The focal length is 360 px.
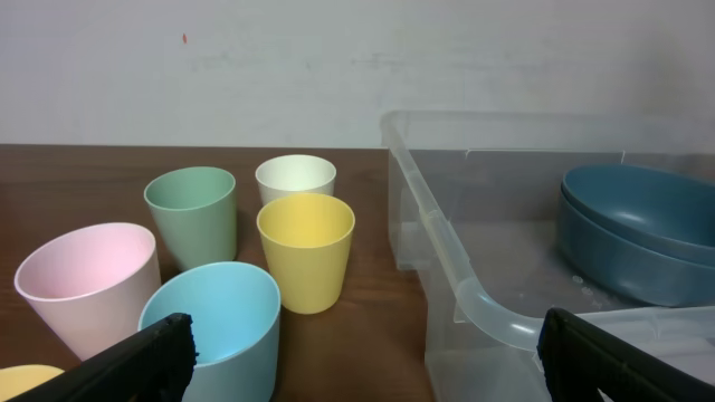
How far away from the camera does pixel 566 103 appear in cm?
58.2

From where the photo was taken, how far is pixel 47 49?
50.4cm

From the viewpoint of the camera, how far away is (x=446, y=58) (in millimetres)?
536

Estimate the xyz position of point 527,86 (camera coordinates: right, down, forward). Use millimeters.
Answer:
(262, -181, 564)

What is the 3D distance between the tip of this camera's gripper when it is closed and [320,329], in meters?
0.216

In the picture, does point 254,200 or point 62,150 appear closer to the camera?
point 254,200

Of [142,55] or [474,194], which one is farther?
[142,55]

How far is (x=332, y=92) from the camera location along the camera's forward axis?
1.820 feet

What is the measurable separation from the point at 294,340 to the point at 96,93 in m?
0.504

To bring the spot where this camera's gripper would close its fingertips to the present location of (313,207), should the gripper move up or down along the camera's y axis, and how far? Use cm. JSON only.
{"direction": "up", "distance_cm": 2.9}

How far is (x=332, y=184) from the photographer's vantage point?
348mm

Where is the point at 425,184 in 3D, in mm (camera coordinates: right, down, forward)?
(43, -12, 244)

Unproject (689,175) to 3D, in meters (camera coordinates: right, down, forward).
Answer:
(0.372, -0.030, 0.405)

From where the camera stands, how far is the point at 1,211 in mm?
412

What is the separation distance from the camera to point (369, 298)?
0.330 metres

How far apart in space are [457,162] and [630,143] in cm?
19.3

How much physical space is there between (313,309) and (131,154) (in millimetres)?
429

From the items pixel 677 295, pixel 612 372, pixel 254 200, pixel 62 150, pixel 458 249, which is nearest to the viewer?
pixel 612 372

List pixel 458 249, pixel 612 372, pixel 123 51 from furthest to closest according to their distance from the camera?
pixel 123 51, pixel 458 249, pixel 612 372

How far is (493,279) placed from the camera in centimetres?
35.6

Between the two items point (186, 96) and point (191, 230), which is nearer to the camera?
point (191, 230)

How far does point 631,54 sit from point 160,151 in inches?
29.25

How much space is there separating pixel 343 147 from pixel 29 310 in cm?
43.4

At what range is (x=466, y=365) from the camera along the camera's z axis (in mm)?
212

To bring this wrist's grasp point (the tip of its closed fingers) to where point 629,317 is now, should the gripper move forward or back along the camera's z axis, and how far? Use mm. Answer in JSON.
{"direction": "forward", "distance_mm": 60}

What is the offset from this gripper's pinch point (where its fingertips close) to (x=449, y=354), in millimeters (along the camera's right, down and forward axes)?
(59, 66, 140)

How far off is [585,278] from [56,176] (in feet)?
2.157
